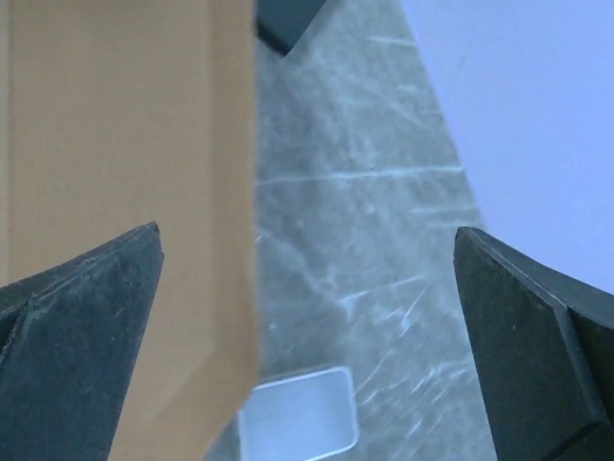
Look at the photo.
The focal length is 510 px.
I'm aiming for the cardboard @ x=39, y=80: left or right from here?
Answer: left
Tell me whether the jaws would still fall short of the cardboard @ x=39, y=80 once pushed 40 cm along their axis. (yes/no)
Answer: no
